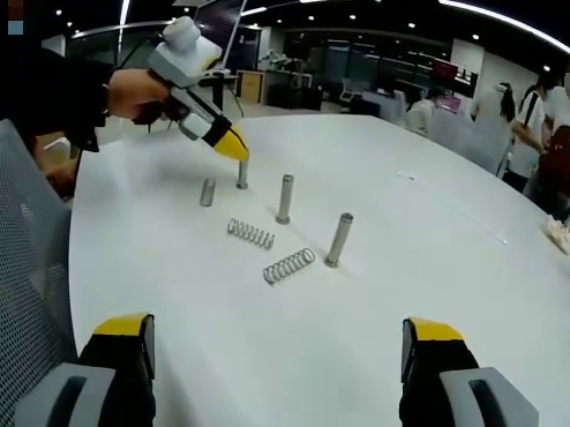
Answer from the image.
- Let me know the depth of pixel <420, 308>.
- 201 millimetres
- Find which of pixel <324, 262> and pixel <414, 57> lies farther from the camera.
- pixel <414, 57>
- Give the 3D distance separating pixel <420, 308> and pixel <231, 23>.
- 664 millimetres
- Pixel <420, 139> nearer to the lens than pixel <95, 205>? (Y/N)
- N
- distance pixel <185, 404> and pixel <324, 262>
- 182 millimetres
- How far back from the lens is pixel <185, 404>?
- 113 millimetres
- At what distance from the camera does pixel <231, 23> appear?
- 453 millimetres
